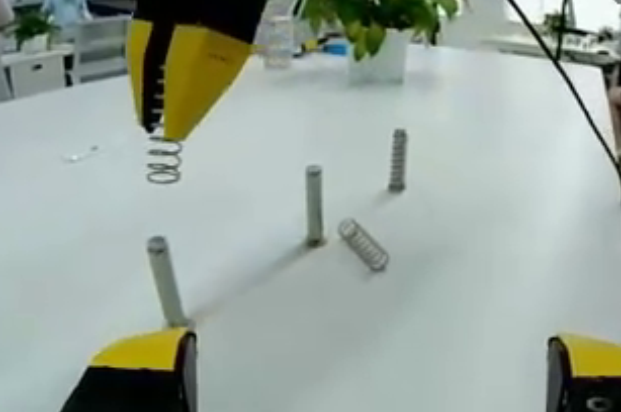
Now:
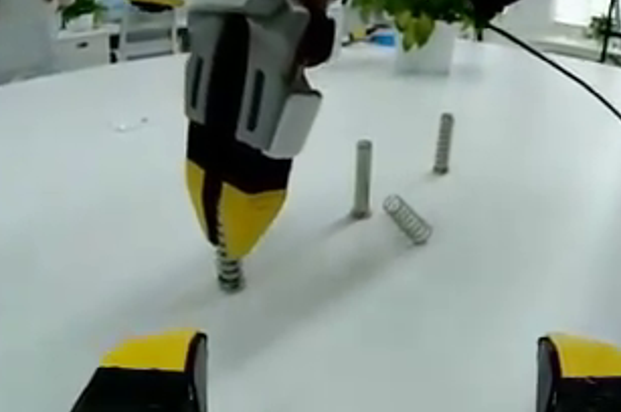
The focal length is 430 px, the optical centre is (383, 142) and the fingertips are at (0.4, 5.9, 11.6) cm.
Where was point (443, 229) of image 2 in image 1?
[400, 251]
